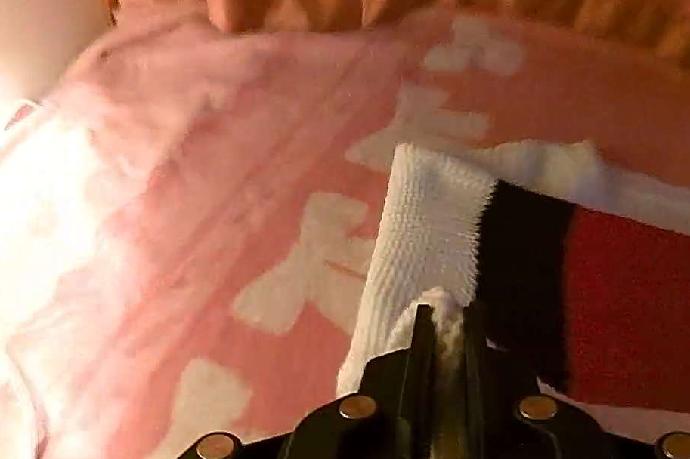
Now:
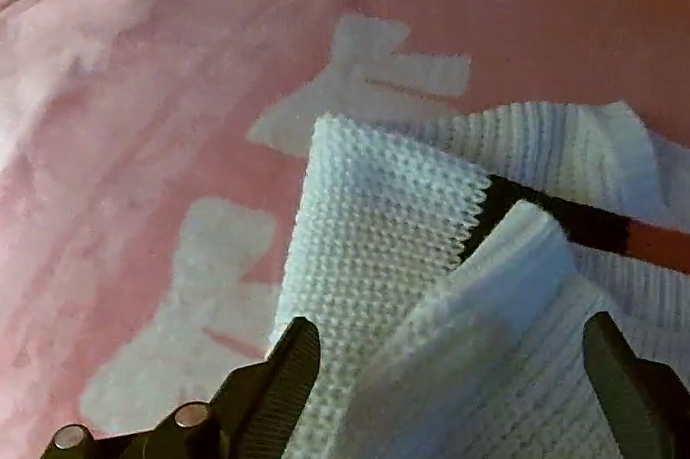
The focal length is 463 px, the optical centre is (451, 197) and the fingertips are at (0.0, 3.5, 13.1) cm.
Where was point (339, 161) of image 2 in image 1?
[412, 168]
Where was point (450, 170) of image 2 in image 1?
[474, 175]
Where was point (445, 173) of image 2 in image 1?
[471, 176]
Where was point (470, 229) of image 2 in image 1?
[489, 207]
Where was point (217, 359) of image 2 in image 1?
[331, 279]
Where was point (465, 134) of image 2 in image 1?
[483, 158]
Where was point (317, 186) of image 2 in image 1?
[398, 183]
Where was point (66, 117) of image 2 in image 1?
[205, 137]
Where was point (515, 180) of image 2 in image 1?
[513, 183]
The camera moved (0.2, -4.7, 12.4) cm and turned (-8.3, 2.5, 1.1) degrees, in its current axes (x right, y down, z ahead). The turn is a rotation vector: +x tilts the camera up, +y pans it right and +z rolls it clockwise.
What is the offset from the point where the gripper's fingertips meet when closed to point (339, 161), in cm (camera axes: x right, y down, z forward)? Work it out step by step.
In image 1: (412, 168)
Lens distortion: small
With the camera's turn undone = (412, 168) rotated by (8.3, -2.5, -1.1) degrees = (389, 100)
Parallax in y = 100 - 161 = -61 px
Pixels from centre = 100 - 197 = -97 px
Depth = (focal length × move down - pixels from centre × move ahead) / parallax = (463 × (-4.7) - (-97) × 12.4) / (-61) = (-2176.1 - (-1202.8)) / (-61) = -973.3 / (-61) = 16.0 cm
Right of the camera = (x - centre x) × depth / focal length = (339 - 451) × 16.0 / 463 = -3.9 cm
Down from the camera = (y - centre y) × depth / focal length = (161 - 197) × 16.0 / 463 = -1.2 cm
From the fingertips = (right, down, depth) - fingertips = (-3.9, -1.2, 16.0) - (0.0, 3.5, 13.1) = (-3.9, -4.7, 2.9) cm
If I closed now, would that point be between the fingertips? no
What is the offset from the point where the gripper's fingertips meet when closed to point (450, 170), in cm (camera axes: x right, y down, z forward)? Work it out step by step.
In image 1: (474, 175)
Lens distortion: small
With the camera's turn undone = (474, 175) rotated by (8.3, -2.5, -1.1) degrees = (453, 107)
Parallax in y = 107 - 170 = -63 px
Pixels from centre = 107 - 197 = -90 px
Depth = (focal length × move down - pixels from centre × move ahead) / parallax = (463 × (-4.7) - (-90) × 12.4) / (-63) = (-2176.1 - (-1116)) / (-63) = -1060.1 / (-63) = 16.8 cm
Right of the camera = (x - centre x) × depth / focal length = (450 - 451) × 16.8 / 463 = 0.0 cm
Down from the camera = (y - centre y) × depth / focal length = (170 - 197) × 16.8 / 463 = -1.0 cm
From the fingertips = (right, down, depth) - fingertips = (0.0, -1.0, 16.8) - (0.0, 3.5, 13.1) = (0.0, -4.5, 3.7) cm
If I closed now, would that point be between the fingertips? no
